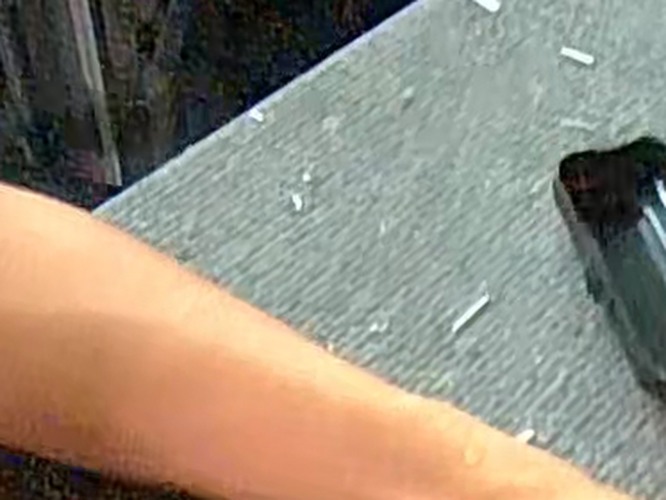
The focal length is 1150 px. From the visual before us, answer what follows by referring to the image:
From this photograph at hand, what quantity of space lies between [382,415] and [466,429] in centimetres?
2.5

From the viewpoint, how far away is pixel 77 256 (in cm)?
36.6

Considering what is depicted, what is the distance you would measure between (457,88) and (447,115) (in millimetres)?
19

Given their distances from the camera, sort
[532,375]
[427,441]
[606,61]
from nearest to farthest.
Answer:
[427,441] < [532,375] < [606,61]

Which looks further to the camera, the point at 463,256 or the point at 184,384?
the point at 463,256

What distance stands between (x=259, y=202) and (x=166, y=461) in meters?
0.138

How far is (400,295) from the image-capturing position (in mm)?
436

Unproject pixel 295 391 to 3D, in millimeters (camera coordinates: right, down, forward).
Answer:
(-11, 43, 343)

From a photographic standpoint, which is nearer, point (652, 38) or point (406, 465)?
point (406, 465)

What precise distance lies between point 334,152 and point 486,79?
0.265 feet

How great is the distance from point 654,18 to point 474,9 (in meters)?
0.083

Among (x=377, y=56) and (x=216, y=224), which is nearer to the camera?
(x=216, y=224)

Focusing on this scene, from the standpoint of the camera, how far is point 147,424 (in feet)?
1.150

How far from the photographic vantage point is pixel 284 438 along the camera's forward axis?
0.343 meters

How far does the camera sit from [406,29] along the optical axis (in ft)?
1.714

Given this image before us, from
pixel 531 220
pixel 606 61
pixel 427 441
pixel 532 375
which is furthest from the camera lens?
pixel 606 61

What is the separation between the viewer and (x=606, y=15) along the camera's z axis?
0.527m

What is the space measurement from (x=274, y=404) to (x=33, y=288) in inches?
3.29

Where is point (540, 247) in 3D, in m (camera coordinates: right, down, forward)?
(0.080, -0.001, 0.446)

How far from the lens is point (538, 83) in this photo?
0.506 m

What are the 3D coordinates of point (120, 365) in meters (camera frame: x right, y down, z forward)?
(-0.065, 0.035, 0.348)

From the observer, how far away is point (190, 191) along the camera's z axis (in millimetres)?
465

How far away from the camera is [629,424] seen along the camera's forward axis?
40.5cm
